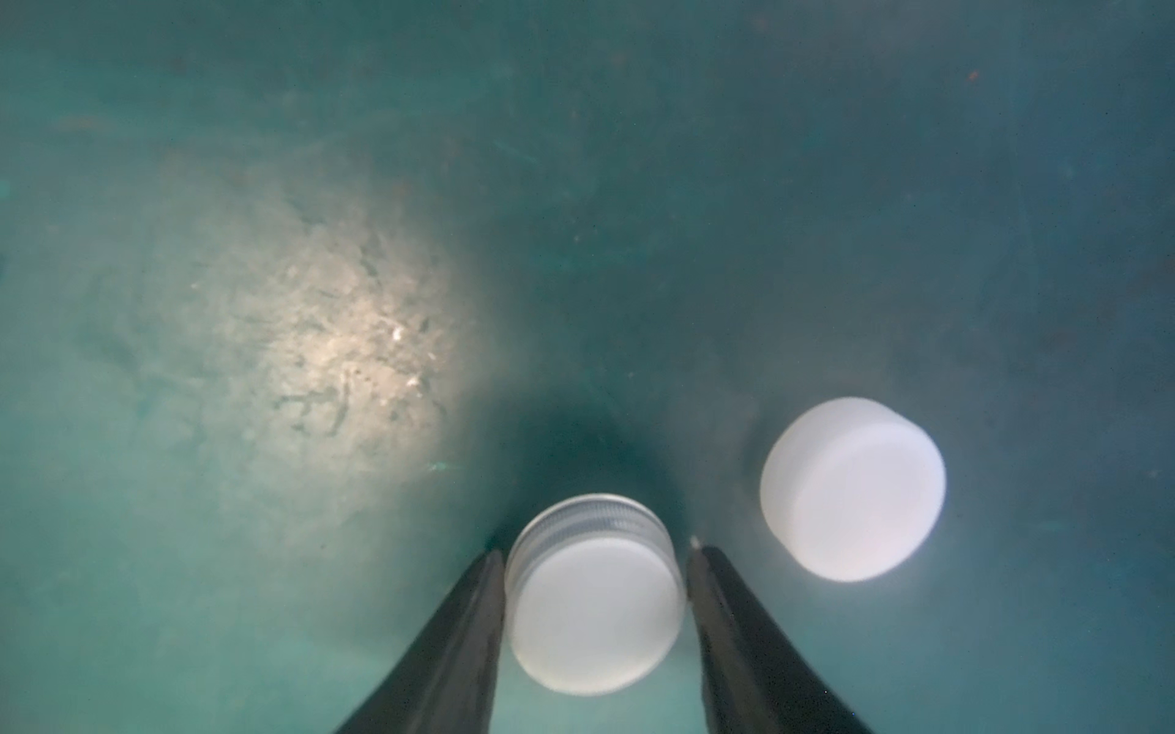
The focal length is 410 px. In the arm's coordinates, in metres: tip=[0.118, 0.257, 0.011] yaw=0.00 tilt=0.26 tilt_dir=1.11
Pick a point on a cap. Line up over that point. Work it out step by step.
Cap: pixel (595, 624)
Spot straight below the gripper: (590, 578)
Offset right in the image: about -0.001 m
Offset up in the image: about 0.001 m
Image right, in the arm's axes = (cos(yaw), sin(yaw)) = (cos(0.00), sin(0.00)) = (1.000, 0.000)
Image up, in the arm's axes = (-sin(yaw), cos(yaw)) = (0.000, 1.000)
Move = offset right * image right + offset up * image up = -0.001 * (1.000, 0.000) + 0.001 * (0.000, 1.000) = (-0.001, 0.001) m
New position = tip + move = (0.118, 0.257) + (-0.001, 0.001) = (0.117, 0.258) m
Distance to move = sqrt((-0.001)^2 + 0.001^2) = 0.001 m
Already lined up (within 0.02 m)? 0.001 < 0.02, so yes
